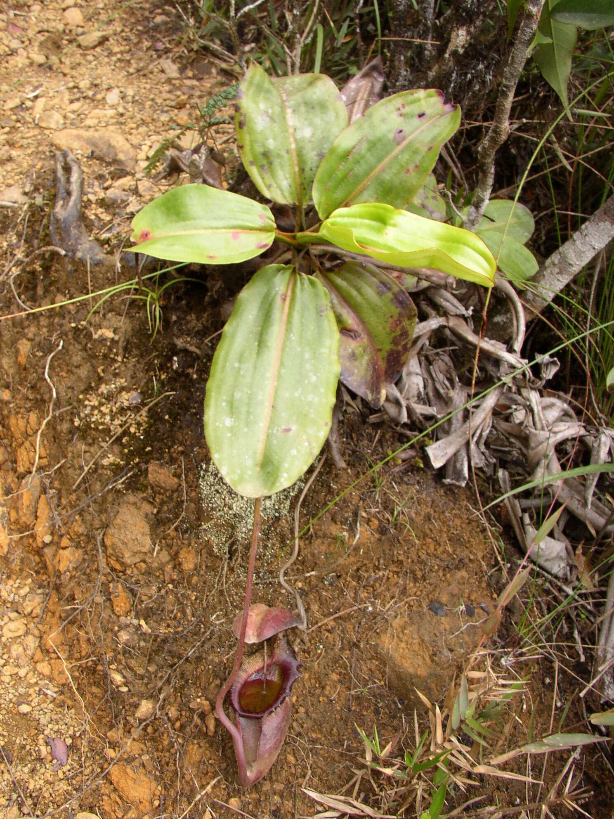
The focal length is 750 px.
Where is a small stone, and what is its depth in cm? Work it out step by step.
Pixel: (98, 145)
Edges: (54, 133), (135, 155)
Size in pixels = √((135 − 54)² + (155 − 133)²) = 84 px
True size ≈ 8.9 cm
Distance = focal length × true size / size in pixels = 750 × 8.9 / 84 = 79.5 cm
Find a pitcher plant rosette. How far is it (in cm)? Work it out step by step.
Pixel: (308, 308)
Edges: (240, 775), (333, 83)
Size in pixels = √((333 − 240)² + (775 − 83)²) = 698 px
True size ≈ 58.0 cm
Distance = focal length × true size / size in pixels = 750 × 58.0 / 698 = 62.3 cm
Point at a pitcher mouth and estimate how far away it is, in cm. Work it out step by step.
Pixel: (264, 680)
Edges: (239, 715), (289, 645)
Size in pixels = √((289 − 239)² + (715 − 645)²) = 86 px
True size ≈ 7.2 cm
Distance = focal length × true size / size in pixels = 750 × 7.2 / 86 = 62.8 cm
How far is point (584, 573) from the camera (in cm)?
71.1
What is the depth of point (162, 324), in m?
0.70
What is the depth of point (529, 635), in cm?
69.2
